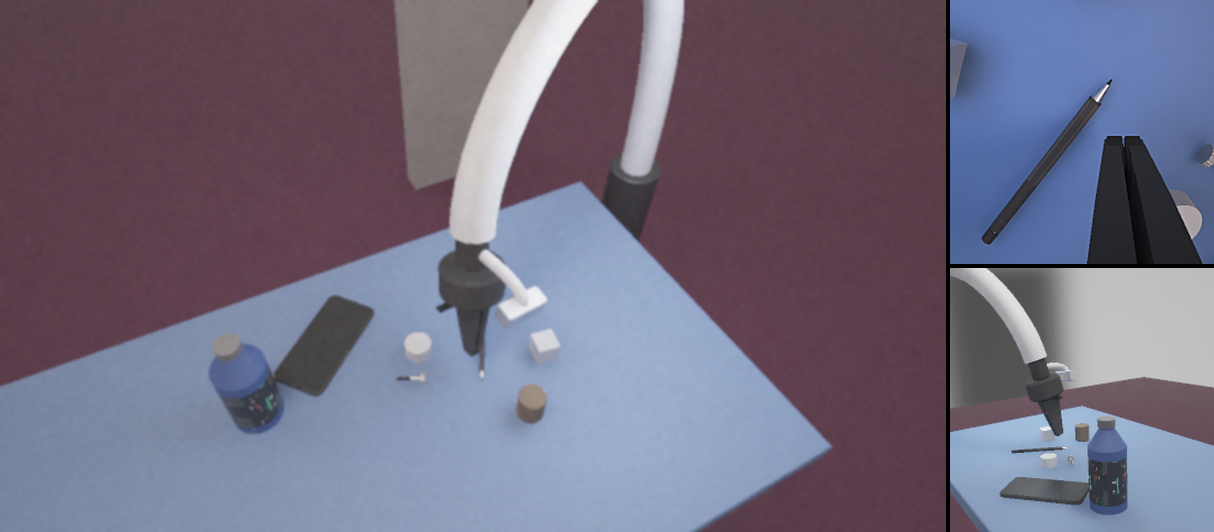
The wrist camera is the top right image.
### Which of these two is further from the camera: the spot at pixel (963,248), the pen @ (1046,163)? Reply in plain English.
The spot at pixel (963,248) is further.

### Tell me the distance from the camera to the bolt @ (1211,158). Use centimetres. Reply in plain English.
Around 16.8 cm.

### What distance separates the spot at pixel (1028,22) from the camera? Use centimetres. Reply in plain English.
The depth is 14.9 cm.

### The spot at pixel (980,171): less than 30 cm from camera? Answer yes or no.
Yes.

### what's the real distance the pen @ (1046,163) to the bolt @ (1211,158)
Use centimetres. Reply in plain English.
Just about 9.9 cm.

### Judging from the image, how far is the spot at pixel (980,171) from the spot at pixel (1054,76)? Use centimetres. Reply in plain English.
About 7.6 cm.

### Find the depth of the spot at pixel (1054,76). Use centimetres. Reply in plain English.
16.0 cm, roughly.

